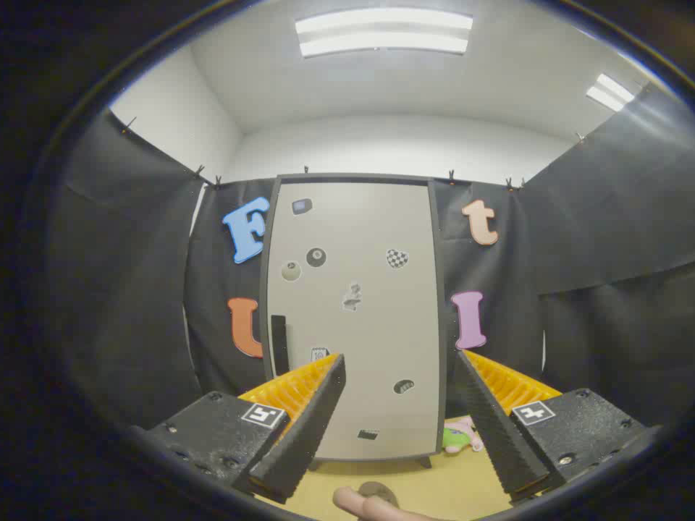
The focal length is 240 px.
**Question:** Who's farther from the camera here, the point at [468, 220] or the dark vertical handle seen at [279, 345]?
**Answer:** the point at [468, 220]

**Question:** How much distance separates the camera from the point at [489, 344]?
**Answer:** ~974 millimeters

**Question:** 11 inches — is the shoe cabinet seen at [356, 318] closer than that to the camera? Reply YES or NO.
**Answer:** NO

